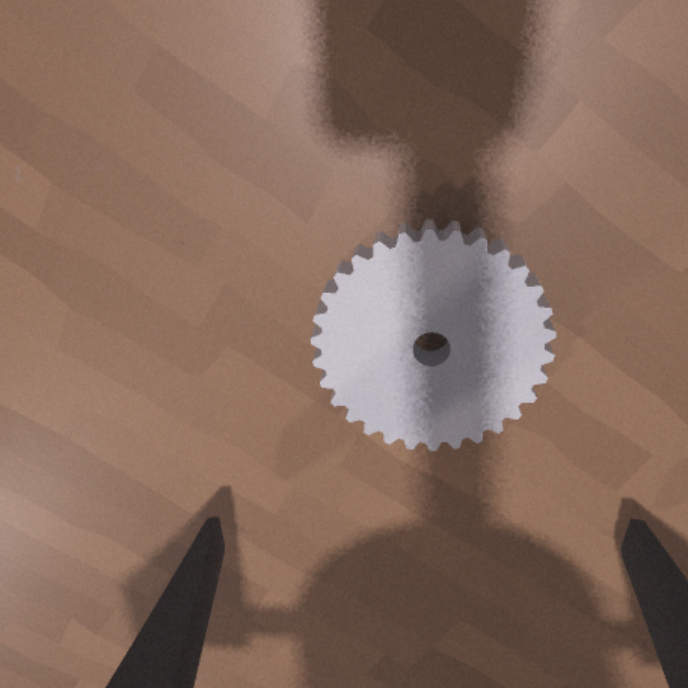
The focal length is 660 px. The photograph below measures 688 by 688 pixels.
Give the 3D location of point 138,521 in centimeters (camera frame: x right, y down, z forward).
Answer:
(-5.1, 4.4, 16.5)

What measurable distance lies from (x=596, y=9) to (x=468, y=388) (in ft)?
0.23

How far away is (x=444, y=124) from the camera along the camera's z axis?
0.392 ft

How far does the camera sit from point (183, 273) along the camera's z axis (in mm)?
136

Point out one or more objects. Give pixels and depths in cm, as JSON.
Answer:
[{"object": "gear", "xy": [442, 301], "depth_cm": 12.5}]

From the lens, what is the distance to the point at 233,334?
141mm

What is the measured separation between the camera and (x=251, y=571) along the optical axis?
16.9 centimetres

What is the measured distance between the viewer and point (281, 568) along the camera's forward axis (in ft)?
0.55

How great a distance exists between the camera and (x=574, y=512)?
0.15 m

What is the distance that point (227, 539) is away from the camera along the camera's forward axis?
0.542ft

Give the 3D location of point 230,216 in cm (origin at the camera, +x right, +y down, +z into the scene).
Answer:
(-2.2, -2.5, 13.0)

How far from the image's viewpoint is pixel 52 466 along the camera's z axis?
16.1cm

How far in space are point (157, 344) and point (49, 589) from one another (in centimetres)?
8.4

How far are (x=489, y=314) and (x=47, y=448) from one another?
0.11 meters
